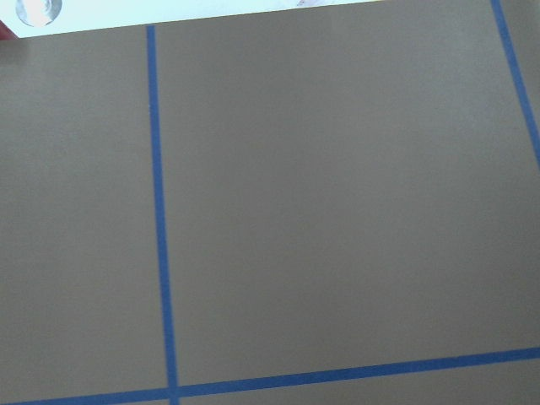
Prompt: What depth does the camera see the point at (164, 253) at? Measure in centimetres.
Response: 39.8 cm

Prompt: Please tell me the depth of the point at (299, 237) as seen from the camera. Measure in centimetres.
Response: 39.7 cm

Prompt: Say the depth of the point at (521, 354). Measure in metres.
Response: 0.367 m

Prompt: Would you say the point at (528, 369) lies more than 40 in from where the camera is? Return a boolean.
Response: false

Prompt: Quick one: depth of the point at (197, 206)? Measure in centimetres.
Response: 40.7 cm

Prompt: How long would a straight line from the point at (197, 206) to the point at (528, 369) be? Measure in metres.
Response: 0.356 m

